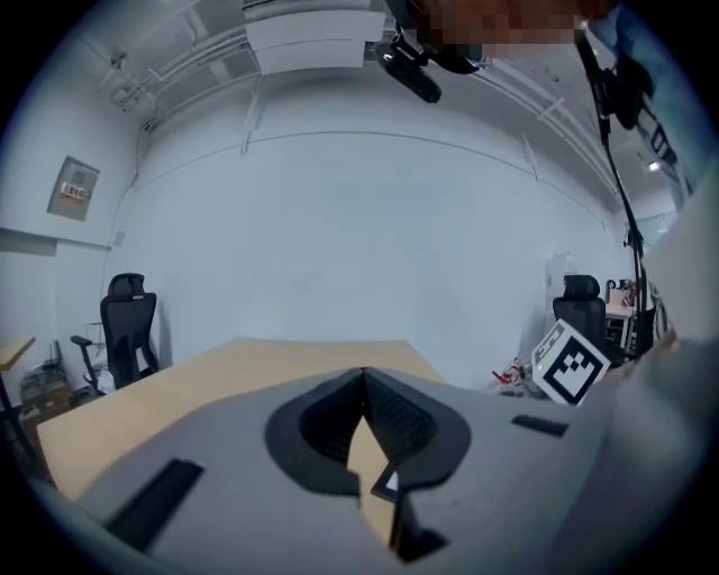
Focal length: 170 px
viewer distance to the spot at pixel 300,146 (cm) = 80.1
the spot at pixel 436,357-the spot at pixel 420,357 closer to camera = spot at pixel 420,357
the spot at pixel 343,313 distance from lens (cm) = 82.3
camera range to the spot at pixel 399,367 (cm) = 61.3
